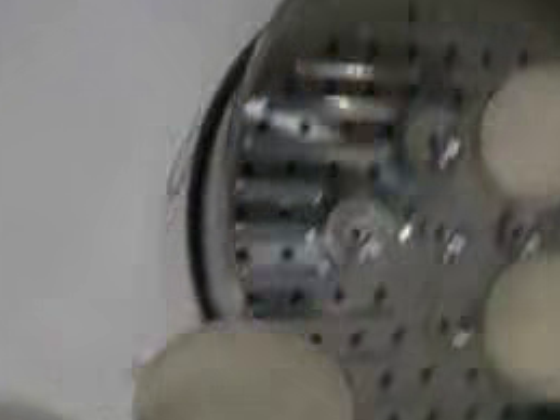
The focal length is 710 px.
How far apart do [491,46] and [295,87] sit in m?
0.129

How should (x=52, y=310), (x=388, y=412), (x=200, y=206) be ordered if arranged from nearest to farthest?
1. (x=200, y=206)
2. (x=388, y=412)
3. (x=52, y=310)

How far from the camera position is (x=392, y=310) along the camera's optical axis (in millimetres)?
392

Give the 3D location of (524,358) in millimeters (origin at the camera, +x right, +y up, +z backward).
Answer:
(130, -80, -388)

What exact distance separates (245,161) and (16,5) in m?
0.240

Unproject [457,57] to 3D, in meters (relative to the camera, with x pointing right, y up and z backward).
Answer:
(0.101, 0.087, -0.435)

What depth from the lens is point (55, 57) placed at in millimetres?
504

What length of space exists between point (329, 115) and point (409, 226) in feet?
0.248

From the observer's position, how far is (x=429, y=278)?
15.85 inches

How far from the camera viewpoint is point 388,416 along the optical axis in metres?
0.382

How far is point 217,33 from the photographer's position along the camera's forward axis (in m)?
0.548

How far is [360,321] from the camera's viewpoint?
38.5 cm

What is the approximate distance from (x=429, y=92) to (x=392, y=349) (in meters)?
0.149

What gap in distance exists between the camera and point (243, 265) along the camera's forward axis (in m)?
0.370

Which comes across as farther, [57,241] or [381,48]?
[57,241]

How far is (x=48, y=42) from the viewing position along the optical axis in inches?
19.85

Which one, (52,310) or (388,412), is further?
(52,310)

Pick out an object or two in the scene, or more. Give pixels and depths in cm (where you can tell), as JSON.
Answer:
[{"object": "basket", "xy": [526, 211], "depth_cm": 43.1}, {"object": "bun", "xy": [243, 414]}]
